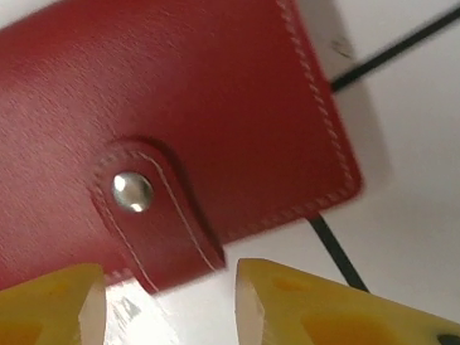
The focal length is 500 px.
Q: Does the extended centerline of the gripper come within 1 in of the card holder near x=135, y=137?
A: Yes
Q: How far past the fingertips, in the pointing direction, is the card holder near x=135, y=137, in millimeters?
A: Estimated 36 mm.
